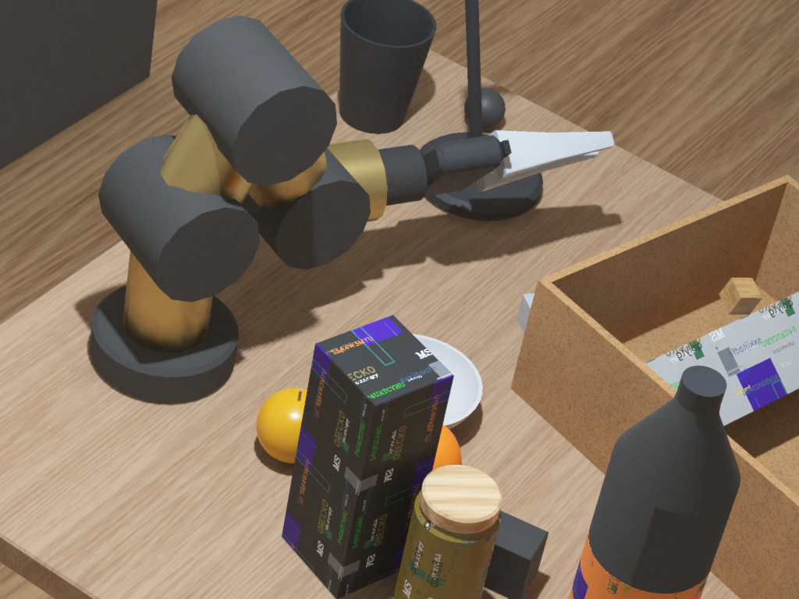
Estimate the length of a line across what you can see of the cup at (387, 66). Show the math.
Physical size ~ 7.8 cm
Edge pixels: (339, 66), (422, 67)
Size in pixels = sqrt((422 - 339)**2 + (67 - 66)**2) = 83 px
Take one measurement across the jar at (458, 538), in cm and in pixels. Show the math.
Physical size ~ 6.3 cm
Edge pixels: (409, 527), (494, 546)
Size in pixels = sqrt((494 - 409)**2 + (546 - 527)**2) = 87 px
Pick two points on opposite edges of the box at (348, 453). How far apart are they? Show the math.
Physical size ~ 10.1 cm
Edge pixels: (297, 445), (432, 468)
Size in pixels = sqrt((432 - 297)**2 + (468 - 445)**2) = 137 px
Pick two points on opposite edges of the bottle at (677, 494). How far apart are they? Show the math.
Physical size ~ 8.6 cm
Edge pixels: (606, 473), (730, 510)
Size in pixels = sqrt((730 - 606)**2 + (510 - 473)**2) = 129 px
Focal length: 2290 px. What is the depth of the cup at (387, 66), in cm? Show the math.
Distance = focal length * physical size / size in pixels = 2290 * 7.8 / 83 = 215.2 cm
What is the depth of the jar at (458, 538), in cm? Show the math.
Distance = focal length * physical size / size in pixels = 2290 * 6.3 / 87 = 165.8 cm
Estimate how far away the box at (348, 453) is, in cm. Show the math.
Distance = focal length * physical size / size in pixels = 2290 * 10.1 / 137 = 168.8 cm
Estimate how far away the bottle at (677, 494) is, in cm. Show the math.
Distance = focal length * physical size / size in pixels = 2290 * 8.6 / 129 = 152.7 cm
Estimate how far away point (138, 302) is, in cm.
181.9
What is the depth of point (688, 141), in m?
3.694
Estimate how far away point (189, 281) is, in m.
1.774
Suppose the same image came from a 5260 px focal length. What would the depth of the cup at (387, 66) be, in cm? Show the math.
Distance = focal length * physical size / size in pixels = 5260 * 7.8 / 83 = 494.3 cm
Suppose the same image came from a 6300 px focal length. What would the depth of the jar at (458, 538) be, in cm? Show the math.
Distance = focal length * physical size / size in pixels = 6300 * 6.3 / 87 = 456.2 cm
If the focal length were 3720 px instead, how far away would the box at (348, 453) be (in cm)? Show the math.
Distance = focal length * physical size / size in pixels = 3720 * 10.1 / 137 = 274.2 cm
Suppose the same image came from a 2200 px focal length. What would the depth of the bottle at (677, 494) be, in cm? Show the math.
Distance = focal length * physical size / size in pixels = 2200 * 8.6 / 129 = 146.7 cm
